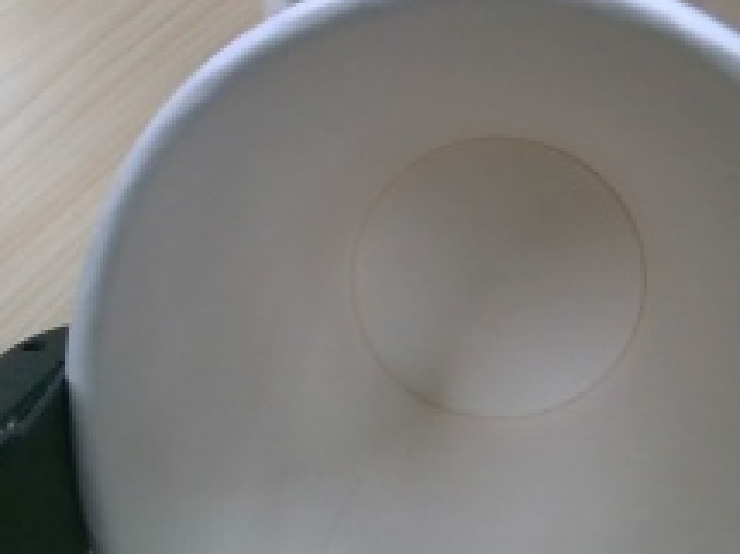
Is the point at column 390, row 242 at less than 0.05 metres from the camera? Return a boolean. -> False
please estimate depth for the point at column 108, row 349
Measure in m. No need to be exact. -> 0.07
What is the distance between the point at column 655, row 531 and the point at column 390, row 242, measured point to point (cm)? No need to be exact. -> 5
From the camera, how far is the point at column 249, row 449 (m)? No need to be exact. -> 0.09
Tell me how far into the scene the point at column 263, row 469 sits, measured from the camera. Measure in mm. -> 91
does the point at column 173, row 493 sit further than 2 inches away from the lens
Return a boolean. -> True
